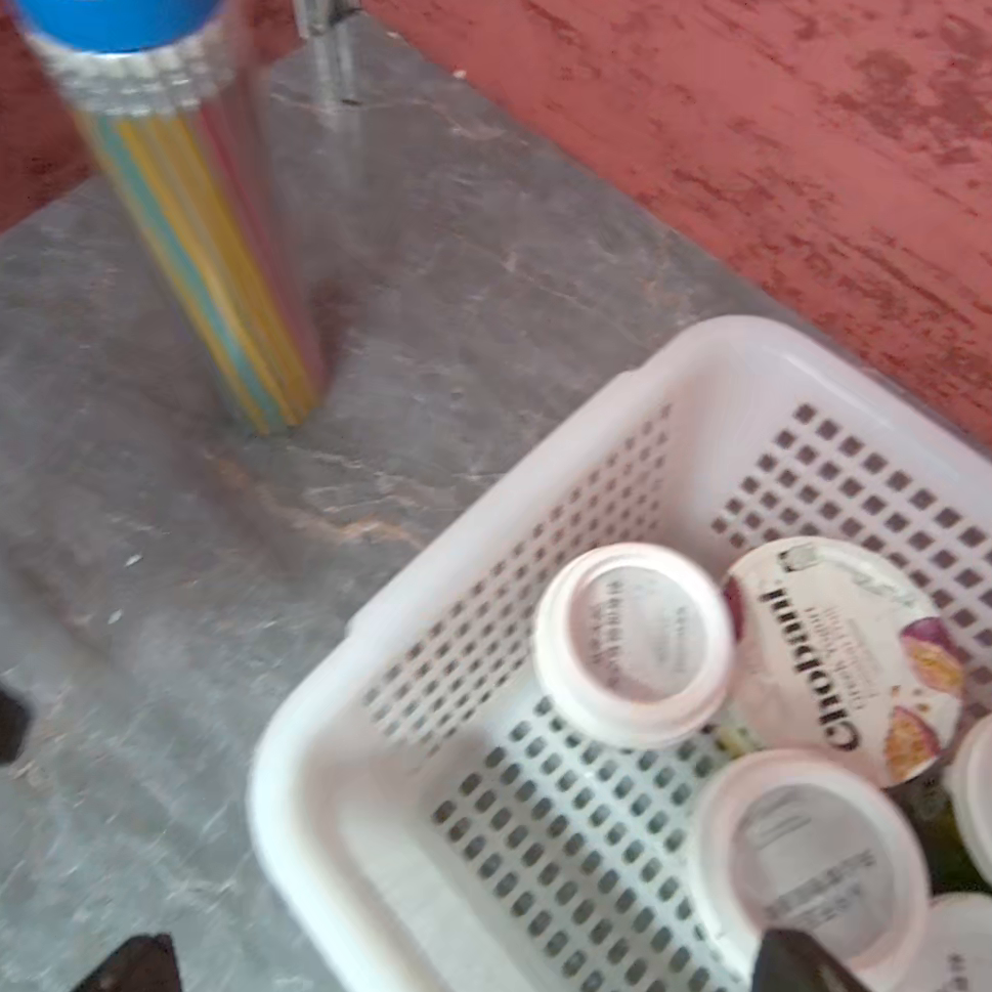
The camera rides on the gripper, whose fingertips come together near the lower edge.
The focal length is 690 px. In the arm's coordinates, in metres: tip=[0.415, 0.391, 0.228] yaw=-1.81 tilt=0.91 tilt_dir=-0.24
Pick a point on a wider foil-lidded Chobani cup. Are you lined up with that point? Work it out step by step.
Wider foil-lidded Chobani cup: pixel (846, 661)
Going straight down, the gripper lands at: (458, 958)
Offset right in the image ~ 0.150 m
Offset up in the image ~ 0.097 m
Image right, in the arm's axes = (cos(yaw), sin(yaw)) = (cos(-1.81), sin(-1.81)) = (-0.237, -0.972)
Image up, in the arm's axes = (-sin(yaw), cos(yaw)) = (0.972, -0.237)
Move = offset right * image right + offset up * image up = 0.150 * (-0.237, -0.972) + 0.097 * (0.972, -0.237) = (0.059, -0.169) m
Goal = tip + move = (0.415, 0.391) + (0.059, -0.169) = (0.474, 0.222) m
Distance to move = sqrt(0.059**2 + (-0.169)**2) = 0.179 m
Lined up (within 0.02 m)? 0.179 >= 0.02, so no
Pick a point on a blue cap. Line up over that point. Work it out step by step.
Blue cap: pixel (94, 26)
Going straight down, the gripper lands at: (458, 958)
Offset right in the image ~ -0.108 m
Offset up in the image ~ 0.227 m
Image right, in the arm's axes = (cos(yaw), sin(yaw)) = (cos(-1.81), sin(-1.81)) = (-0.237, -0.972)
Image up, in the arm's axes = (-sin(yaw), cos(yaw)) = (0.972, -0.237)
Move = offset right * image right + offset up * image up = -0.108 * (-0.237, -0.972) + 0.227 * (0.972, -0.237) = (0.246, 0.051) m
Goal = tip + move = (0.415, 0.391) + (0.246, 0.051) = (0.661, 0.442) m
Distance to move = sqrt(0.246**2 + 0.051**2) = 0.251 m
Lined up to begin with (within 0.02 m)? 0.251 >= 0.02, so no
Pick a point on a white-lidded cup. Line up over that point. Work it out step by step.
White-lidded cup: pixel (805, 854)
Going straight down, the gripper lands at: (458, 958)
Offset right in the image ~ 0.112 m
Offset up in the image ~ 0.029 m
Image right, in the arm's axes = (cos(yaw), sin(yaw)) = (cos(-1.81), sin(-1.81)) = (-0.237, -0.972)
Image up, in the arm's axes = (-sin(yaw), cos(yaw)) = (0.972, -0.237)
Move = offset right * image right + offset up * image up = 0.112 * (-0.237, -0.972) + 0.029 * (0.972, -0.237) = (0.002, -0.116) m
Goal = tip + move = (0.415, 0.391) + (0.002, -0.116) = (0.417, 0.275) m
Distance to move = sqrt(0.002**2 + (-0.116)**2) = 0.116 m
Lined up to begin with (within 0.02 m)? 0.116 >= 0.02, so no
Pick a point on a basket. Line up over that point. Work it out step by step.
Basket: pixel (470, 845)
Going straight down, the gripper lands at: (458, 958)
Offset right in the image ~ 0.005 m
Offset up in the image ~ 0.039 m
Image right, in the arm's axes = (cos(yaw), sin(yaw)) = (cos(-1.81), sin(-1.81)) = (-0.237, -0.972)
Image up, in the arm's axes = (-sin(yaw), cos(yaw)) = (0.972, -0.237)
Move = offset right * image right + offset up * image up = 0.005 * (-0.237, -0.972) + 0.039 * (0.972, -0.237) = (0.037, -0.014) m
Goal = tip + move = (0.415, 0.391) + (0.037, -0.014) = (0.452, 0.377) m
Distance to move = sqrt(0.037**2 + (-0.014)**2) = 0.040 m
Lined up to begin with (within 0.02 m)? 0.040 >= 0.02, so no
